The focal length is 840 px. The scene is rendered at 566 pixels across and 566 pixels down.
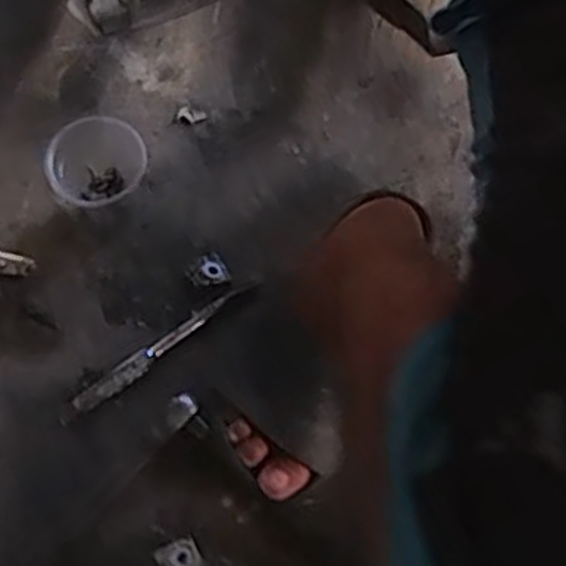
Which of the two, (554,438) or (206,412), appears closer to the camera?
(554,438)

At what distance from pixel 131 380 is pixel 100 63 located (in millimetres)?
319

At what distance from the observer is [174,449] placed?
668mm

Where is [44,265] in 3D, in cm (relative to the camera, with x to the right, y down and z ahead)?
(-20.7, -1.6, 73.1)

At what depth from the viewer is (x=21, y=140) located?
2.563ft

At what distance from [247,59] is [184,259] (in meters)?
0.215

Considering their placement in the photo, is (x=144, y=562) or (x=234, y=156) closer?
(x=144, y=562)

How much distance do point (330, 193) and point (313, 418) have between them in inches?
8.94

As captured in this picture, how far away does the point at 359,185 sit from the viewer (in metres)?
0.763

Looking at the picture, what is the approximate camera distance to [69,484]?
0.667 metres

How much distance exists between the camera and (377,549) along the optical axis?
2.140ft

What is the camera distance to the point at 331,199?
762 millimetres

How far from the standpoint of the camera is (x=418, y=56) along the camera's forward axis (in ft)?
2.674

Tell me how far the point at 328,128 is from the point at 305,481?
0.331 meters

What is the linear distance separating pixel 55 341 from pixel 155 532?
17.8 centimetres

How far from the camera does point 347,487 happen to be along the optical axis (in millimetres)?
669

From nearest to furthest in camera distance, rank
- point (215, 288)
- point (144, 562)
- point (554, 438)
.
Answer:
point (554, 438) < point (144, 562) < point (215, 288)

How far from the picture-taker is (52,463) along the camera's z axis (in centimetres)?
67.5

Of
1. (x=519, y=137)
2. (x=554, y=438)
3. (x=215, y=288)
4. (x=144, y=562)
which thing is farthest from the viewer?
(x=215, y=288)

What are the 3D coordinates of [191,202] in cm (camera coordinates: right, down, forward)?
(-8.2, -7.3, 75.9)

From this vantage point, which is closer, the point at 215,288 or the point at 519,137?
the point at 519,137

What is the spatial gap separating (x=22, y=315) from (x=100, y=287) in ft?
0.226

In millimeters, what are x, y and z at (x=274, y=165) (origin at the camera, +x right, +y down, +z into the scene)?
(-8, -109, 775)
